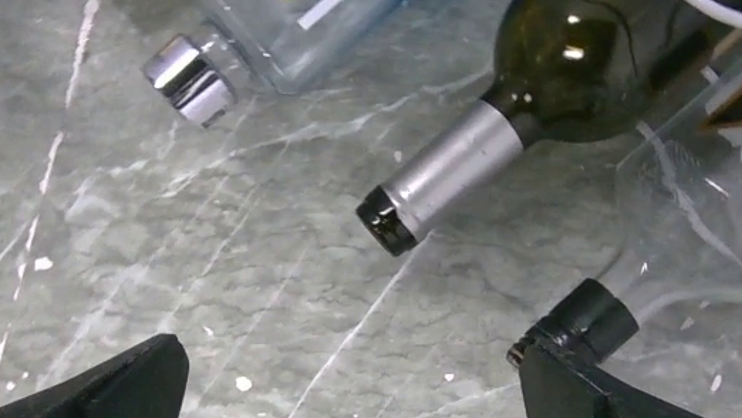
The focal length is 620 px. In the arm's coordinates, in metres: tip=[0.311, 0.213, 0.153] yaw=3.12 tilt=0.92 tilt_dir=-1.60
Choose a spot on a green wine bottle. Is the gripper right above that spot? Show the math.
Green wine bottle: pixel (601, 39)
Where the gripper would land: (366, 331)
Error right in the picture ≈ 0.091 m
Error up in the picture ≈ 0.112 m
Picture right, in the arm's axes = (cos(yaw), sin(yaw)) = (cos(3.12), sin(3.12)) = (-1.000, 0.022)
Picture up, in the arm's axes = (-sin(yaw), cos(yaw)) = (-0.022, -1.000)
Move = error right × picture right + error up × picture up = 0.091 × (-1.000, 0.022) + 0.112 × (-0.022, -1.000) = (-0.093, -0.110) m
Goal = tip + move = (0.311, 0.213) + (-0.093, -0.110) = (0.218, 0.103) m
Distance to move = √((-0.093)² + (-0.110)²) = 0.144 m
Lined up (within 0.02 m)? 0.144 ≥ 0.02, so no
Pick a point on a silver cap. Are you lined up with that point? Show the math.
Silver cap: pixel (178, 70)
Where the gripper would land: (366, 331)
Error right in the picture ≈ -0.070 m
Error up in the picture ≈ 0.102 m
Picture right, in the arm's axes = (cos(yaw), sin(yaw)) = (cos(3.12), sin(3.12)) = (-1.000, 0.022)
Picture up, in the arm's axes = (-sin(yaw), cos(yaw)) = (-0.022, -1.000)
Move = error right × picture right + error up × picture up = -0.070 × (-1.000, 0.022) + 0.102 × (-0.022, -1.000) = (0.068, -0.104) m
Goal = tip + move = (0.311, 0.213) + (0.068, -0.104) = (0.379, 0.109) m
Distance to move = √(0.068² + (-0.104)²) = 0.124 m
Lined up (within 0.02 m)? 0.124 ≥ 0.02, so no
